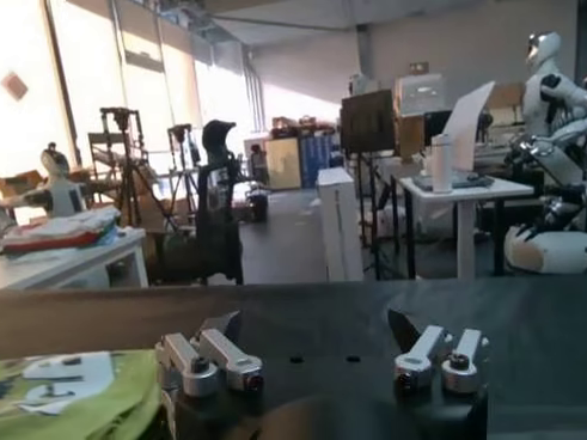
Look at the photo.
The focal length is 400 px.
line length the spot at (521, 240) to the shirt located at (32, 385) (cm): 276
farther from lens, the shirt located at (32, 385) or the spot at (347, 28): spot at (347, 28)
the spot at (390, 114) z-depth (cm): 210
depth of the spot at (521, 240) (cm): 252
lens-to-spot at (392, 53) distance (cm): 714
